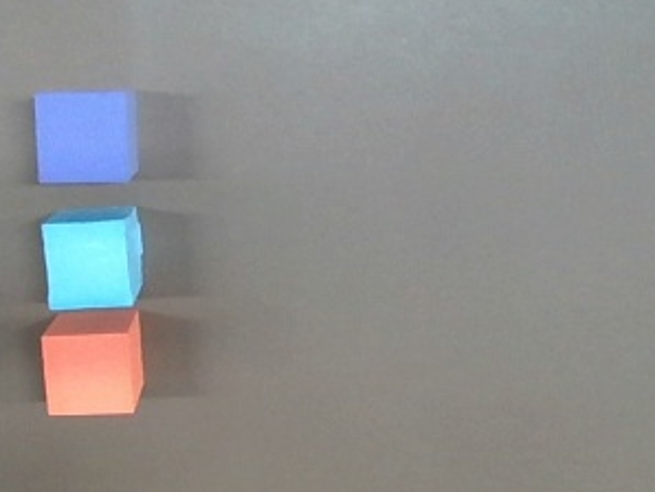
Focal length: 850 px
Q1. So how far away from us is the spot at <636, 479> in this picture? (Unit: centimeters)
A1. Looking through the camera, the spot at <636, 479> is about 70.8 cm away.

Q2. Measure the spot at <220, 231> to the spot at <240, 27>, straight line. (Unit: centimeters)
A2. Taking depth into account, the spot at <220, 231> and the spot at <240, 27> are 15.0 cm apart.

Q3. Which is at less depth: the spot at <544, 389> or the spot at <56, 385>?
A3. Measured from the camera, the closer of the spot at <544, 389> and the spot at <56, 385> is the spot at <56, 385>.

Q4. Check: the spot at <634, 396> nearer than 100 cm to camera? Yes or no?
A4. Yes

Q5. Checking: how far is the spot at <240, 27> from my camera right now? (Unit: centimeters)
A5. From where the picture was taken, the spot at <240, 27> is about 60.2 cm away.

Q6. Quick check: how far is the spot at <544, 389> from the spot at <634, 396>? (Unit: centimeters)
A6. The direct distance between the spot at <544, 389> and the spot at <634, 396> works out to 7.1 cm.

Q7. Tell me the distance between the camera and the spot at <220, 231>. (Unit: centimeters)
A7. The spot at <220, 231> appears at a camera distance of 63.5 cm.

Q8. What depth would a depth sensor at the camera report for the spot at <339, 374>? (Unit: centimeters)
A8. Along the camera's viewing axis, the spot at <339, 374> is 66.7 cm out.

